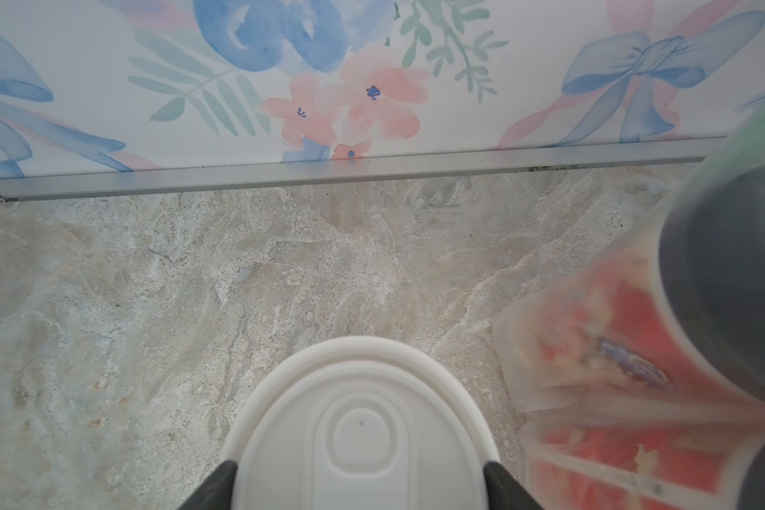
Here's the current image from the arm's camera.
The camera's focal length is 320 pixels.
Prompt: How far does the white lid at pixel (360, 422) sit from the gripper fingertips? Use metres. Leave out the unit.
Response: 0.016

